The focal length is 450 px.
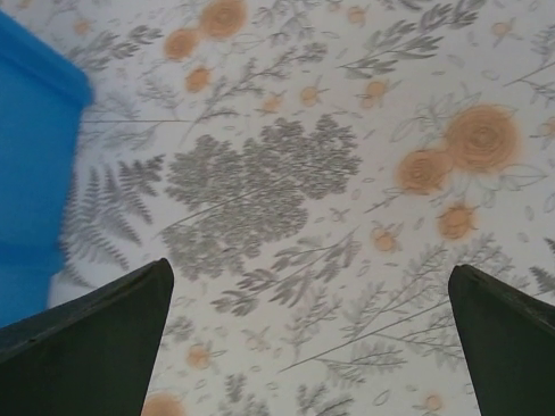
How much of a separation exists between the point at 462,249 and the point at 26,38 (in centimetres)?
32.4

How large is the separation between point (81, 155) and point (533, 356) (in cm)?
36.2

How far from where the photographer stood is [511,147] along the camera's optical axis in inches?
10.41

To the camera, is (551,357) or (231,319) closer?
(551,357)

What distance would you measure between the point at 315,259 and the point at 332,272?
1.4 centimetres

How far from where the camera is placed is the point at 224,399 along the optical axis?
0.29m

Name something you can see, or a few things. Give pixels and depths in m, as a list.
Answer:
- bin (6, 150): 0.313 m

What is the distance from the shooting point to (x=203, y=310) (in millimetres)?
308

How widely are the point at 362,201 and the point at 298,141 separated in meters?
0.06

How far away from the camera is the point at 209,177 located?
1.082ft

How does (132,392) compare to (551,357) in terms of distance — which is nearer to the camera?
(551,357)

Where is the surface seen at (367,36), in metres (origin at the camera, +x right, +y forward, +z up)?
(0.064, 0.314, 0.121)

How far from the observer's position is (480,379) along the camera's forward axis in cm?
11.9

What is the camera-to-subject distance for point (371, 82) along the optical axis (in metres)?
0.30

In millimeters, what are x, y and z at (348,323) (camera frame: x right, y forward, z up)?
(44, 273, -72)

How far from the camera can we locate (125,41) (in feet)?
1.27

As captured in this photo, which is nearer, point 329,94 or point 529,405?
point 529,405

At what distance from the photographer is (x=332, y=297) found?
0.28 meters
